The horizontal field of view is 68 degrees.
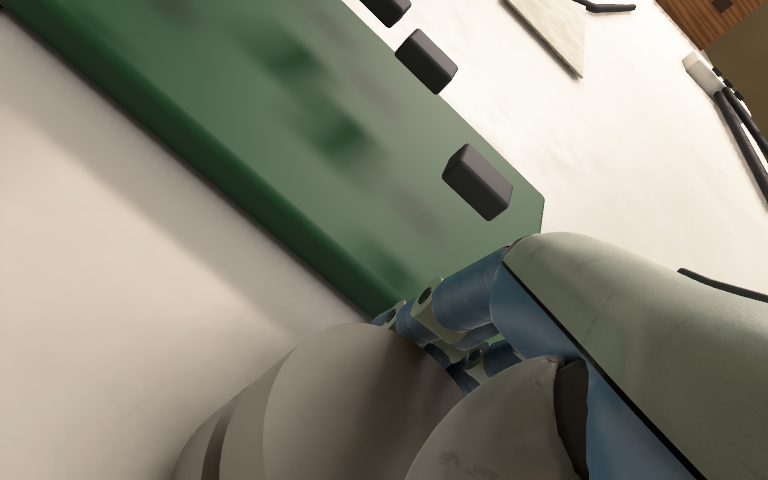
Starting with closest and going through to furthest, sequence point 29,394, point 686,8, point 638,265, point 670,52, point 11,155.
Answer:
point 638,265
point 29,394
point 11,155
point 670,52
point 686,8

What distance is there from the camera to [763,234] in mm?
907

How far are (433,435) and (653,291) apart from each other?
0.122 ft

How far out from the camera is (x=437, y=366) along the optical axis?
0.162 meters

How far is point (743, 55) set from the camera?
409.1cm

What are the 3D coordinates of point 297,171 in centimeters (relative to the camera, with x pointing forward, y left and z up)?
(22.5, 3.4, 2.7)

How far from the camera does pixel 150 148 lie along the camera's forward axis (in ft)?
0.683

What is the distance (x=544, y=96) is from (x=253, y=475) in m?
0.518

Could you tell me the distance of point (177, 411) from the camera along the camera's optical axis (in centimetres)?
16.2

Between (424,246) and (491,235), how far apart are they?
0.194 feet

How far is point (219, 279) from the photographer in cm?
19.6

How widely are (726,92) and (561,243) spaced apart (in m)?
1.659

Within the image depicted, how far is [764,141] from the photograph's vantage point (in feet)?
4.302

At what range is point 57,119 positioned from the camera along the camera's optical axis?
7.47 inches

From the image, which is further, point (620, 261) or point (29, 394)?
point (29, 394)

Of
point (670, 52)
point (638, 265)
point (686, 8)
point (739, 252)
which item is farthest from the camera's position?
point (686, 8)

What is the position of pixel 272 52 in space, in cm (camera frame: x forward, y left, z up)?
(26.1, 5.1, 8.6)

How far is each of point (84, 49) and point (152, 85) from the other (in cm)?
2.6

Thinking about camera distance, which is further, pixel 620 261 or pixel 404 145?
pixel 404 145

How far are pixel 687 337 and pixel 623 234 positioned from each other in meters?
0.455

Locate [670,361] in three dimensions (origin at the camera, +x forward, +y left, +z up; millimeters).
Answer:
(62, -31, -13)

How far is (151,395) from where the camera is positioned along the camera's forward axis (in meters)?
0.160
